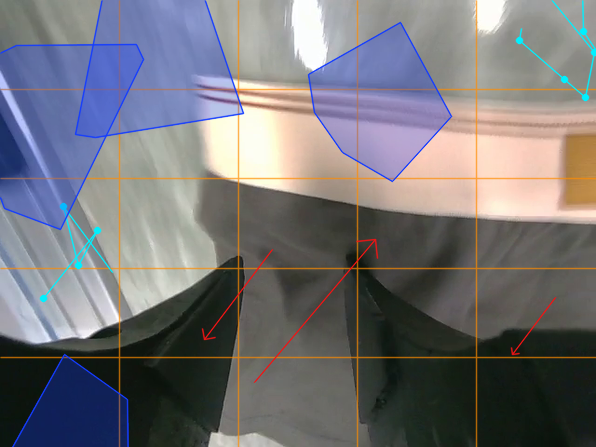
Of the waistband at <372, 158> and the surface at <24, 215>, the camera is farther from the surface at <24, 215>.
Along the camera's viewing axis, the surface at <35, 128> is 18.2 cm out.
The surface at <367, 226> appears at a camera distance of 15.0 cm.
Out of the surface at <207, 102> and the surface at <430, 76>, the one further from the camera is the surface at <207, 102>.
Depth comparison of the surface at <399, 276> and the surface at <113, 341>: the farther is the surface at <399, 276>.
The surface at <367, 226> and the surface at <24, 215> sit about 19.8 cm from each other.
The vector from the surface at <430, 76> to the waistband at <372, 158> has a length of 3.4 cm.
